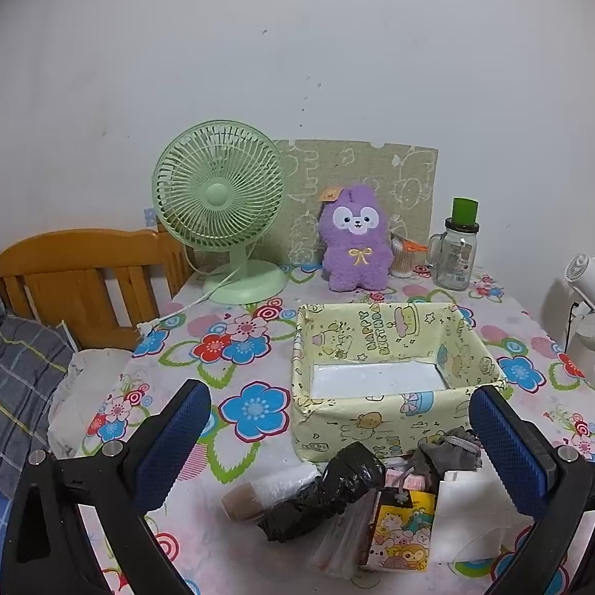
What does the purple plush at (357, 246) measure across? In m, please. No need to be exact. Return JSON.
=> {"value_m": 0.13}
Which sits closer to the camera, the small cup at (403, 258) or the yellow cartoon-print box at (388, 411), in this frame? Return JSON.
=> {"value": "yellow cartoon-print box"}
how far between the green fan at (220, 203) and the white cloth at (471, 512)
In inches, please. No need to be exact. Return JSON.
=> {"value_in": 19}
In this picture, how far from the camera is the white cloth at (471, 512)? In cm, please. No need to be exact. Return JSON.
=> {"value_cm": 18}
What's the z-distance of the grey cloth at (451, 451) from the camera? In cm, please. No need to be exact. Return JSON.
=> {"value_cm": 23}
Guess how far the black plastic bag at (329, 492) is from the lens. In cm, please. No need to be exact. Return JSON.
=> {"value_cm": 21}
